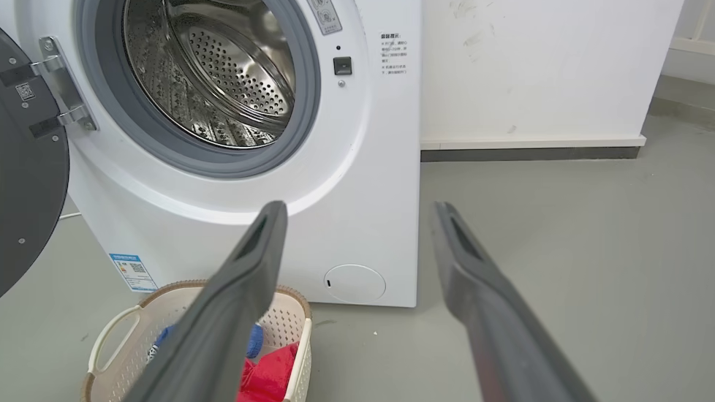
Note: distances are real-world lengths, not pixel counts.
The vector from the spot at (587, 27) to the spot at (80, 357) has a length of 137 cm.
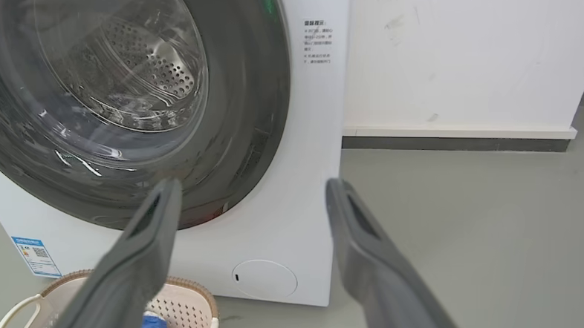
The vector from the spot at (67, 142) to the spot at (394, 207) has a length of 74 cm.
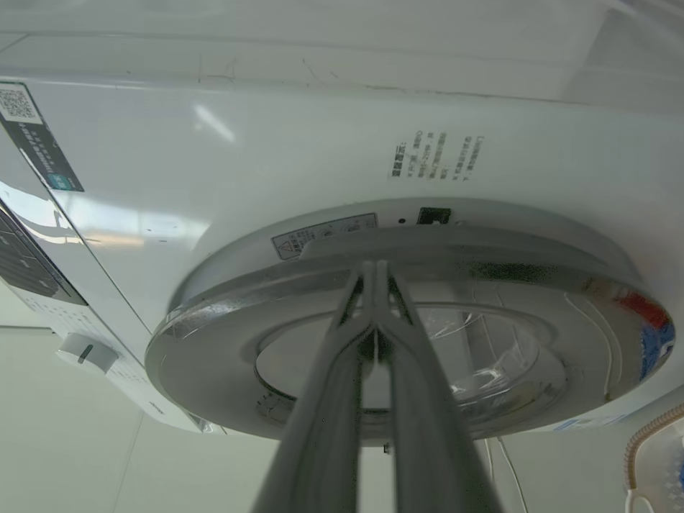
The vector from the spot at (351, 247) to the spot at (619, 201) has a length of 19 cm.
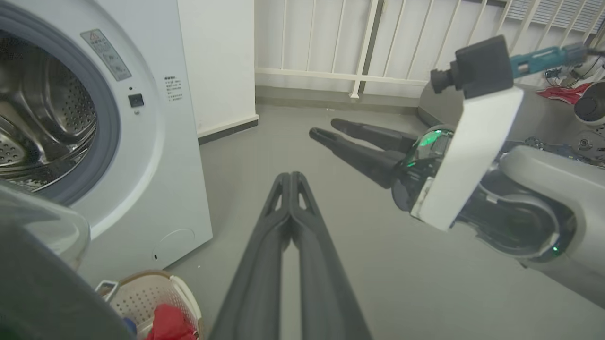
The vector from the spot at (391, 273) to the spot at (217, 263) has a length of 53 cm.
